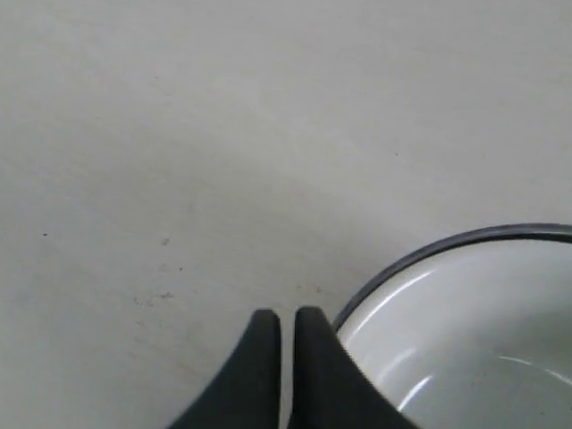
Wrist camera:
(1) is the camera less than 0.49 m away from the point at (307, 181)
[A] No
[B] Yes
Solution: B
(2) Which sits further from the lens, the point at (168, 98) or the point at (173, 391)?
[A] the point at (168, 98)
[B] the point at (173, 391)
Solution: A
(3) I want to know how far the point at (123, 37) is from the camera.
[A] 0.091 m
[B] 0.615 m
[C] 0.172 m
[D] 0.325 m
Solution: D
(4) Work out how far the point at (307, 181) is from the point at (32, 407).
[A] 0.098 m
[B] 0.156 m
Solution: B
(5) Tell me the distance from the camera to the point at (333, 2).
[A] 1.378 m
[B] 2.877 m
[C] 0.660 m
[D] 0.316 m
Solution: D
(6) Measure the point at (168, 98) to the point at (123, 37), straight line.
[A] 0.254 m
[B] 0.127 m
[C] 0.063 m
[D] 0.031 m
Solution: C
